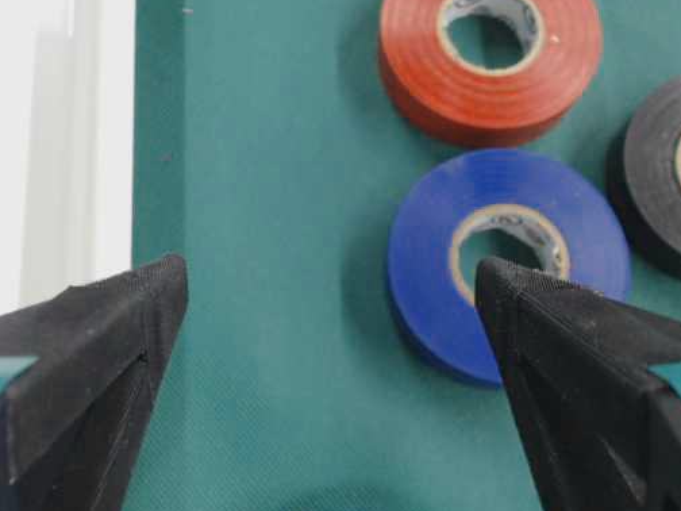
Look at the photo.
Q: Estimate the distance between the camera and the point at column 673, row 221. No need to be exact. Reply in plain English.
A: The depth is 28 cm.
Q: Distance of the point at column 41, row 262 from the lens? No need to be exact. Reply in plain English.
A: Estimated at 28 cm.
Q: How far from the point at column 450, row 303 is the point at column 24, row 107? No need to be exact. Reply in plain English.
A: I get 16 cm.
